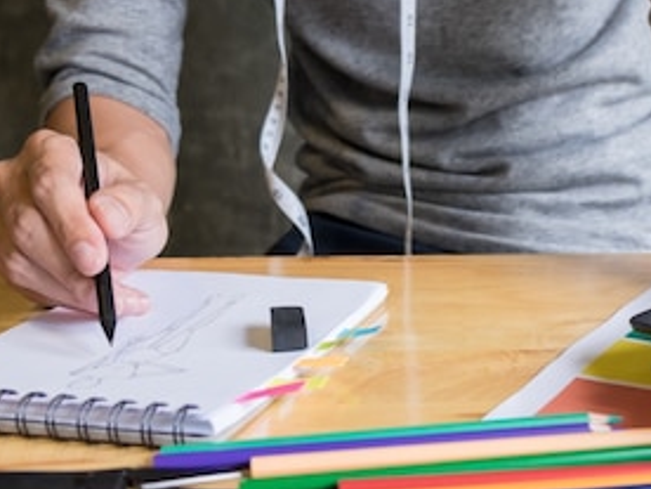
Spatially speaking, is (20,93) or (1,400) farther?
(20,93)

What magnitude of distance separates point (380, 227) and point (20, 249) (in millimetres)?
420

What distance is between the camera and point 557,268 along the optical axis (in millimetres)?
769

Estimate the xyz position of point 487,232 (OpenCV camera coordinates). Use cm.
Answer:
(14, -1, 100)

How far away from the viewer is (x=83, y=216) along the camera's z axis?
25.9 inches

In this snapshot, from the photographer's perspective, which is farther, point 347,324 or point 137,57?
point 137,57

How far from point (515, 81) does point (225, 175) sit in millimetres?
626

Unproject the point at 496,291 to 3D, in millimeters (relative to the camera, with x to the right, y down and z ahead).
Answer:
(105, 29, 724)

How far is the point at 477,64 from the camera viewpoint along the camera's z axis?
1032mm

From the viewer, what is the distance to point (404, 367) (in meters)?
0.60

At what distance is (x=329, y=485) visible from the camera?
445 mm

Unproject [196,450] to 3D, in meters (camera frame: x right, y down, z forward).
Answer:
(-0.05, 0.08, 0.48)

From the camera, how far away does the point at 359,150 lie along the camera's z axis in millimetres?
1082

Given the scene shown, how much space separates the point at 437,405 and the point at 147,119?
483 mm

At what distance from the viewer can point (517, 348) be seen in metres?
0.62

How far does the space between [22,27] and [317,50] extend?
59cm

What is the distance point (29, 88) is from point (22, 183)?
871 mm

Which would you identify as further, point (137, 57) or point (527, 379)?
point (137, 57)

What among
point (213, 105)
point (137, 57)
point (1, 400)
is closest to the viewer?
point (1, 400)

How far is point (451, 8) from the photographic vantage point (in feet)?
3.35

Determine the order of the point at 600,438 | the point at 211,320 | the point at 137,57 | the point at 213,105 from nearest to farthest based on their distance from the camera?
1. the point at 600,438
2. the point at 211,320
3. the point at 137,57
4. the point at 213,105

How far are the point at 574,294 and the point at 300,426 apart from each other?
247 millimetres

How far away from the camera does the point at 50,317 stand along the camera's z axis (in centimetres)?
70
